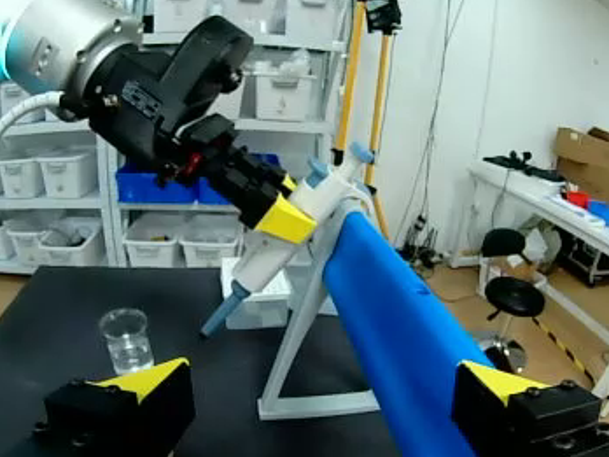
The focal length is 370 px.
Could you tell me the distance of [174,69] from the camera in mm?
213

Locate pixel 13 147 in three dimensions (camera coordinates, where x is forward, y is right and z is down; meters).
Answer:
(1.933, -2.034, -0.564)

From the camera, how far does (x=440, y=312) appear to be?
0.587ft

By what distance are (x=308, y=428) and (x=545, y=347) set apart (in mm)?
1940

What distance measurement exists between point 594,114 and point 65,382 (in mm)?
4053

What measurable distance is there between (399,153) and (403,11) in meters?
0.999

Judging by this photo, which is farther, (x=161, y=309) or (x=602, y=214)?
(x=602, y=214)

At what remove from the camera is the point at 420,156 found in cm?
248.6

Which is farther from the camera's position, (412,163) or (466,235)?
(466,235)

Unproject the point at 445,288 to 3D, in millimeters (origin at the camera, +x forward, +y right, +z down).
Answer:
(2330, 941, 398)

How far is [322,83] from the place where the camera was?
6.959 ft

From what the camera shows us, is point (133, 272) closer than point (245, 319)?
No

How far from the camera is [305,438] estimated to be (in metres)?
0.381

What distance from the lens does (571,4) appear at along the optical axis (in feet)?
7.208

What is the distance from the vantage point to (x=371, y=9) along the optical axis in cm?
170.1

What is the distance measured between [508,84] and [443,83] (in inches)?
24.42

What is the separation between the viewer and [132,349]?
0.415m

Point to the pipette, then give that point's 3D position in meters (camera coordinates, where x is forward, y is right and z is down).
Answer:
(315, 198), at (0.266, 0.008, -0.022)
